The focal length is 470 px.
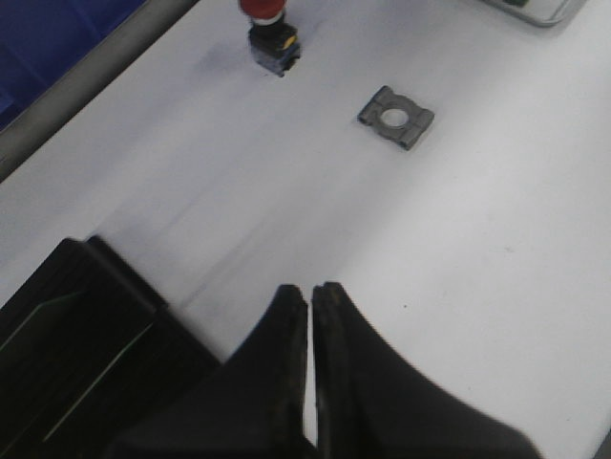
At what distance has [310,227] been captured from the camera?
1.221 feet

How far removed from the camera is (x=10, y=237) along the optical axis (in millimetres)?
396

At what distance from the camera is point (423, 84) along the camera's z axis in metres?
0.412

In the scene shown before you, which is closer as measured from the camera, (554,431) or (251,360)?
(251,360)

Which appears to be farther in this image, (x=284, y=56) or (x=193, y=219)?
(x=284, y=56)

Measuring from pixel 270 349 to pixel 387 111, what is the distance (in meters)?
0.343

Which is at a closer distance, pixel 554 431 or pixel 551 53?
pixel 554 431

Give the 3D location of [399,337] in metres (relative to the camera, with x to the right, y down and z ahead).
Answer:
(0.066, 0.091, 0.333)

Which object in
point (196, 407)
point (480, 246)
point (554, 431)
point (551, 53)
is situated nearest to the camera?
point (196, 407)

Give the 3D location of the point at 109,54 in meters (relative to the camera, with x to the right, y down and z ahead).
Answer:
(-0.182, -0.143, 0.437)

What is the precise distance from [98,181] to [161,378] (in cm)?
18.7

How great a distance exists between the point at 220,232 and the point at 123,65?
20.6cm

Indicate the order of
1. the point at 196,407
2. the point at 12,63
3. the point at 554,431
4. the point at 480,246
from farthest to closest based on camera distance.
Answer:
the point at 12,63
the point at 480,246
the point at 554,431
the point at 196,407

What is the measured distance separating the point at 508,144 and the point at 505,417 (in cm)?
20.4

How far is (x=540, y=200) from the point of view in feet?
1.179

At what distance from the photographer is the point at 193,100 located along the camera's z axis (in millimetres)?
432

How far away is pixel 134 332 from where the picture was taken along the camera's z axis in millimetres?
323

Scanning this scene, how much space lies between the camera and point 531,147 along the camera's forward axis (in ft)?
1.237

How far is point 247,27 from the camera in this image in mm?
459

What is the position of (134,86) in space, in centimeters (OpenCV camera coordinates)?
(-16.2, -11.5, 44.4)

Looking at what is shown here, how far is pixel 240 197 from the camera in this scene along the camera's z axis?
0.389 m

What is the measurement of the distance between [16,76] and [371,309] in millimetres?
341

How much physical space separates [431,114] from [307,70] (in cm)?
12.1
